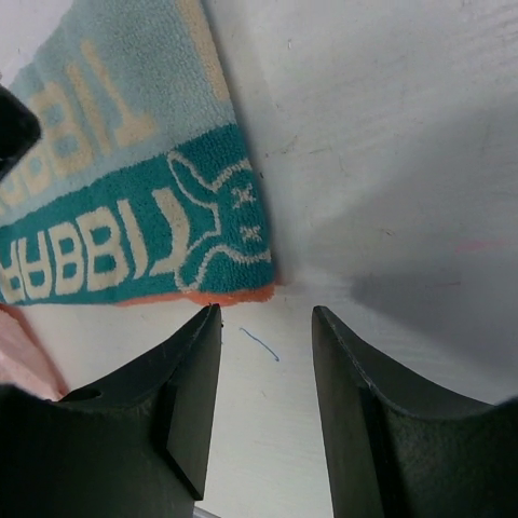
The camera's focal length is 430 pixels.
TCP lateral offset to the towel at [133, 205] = left: 6 cm
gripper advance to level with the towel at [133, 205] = 7 cm
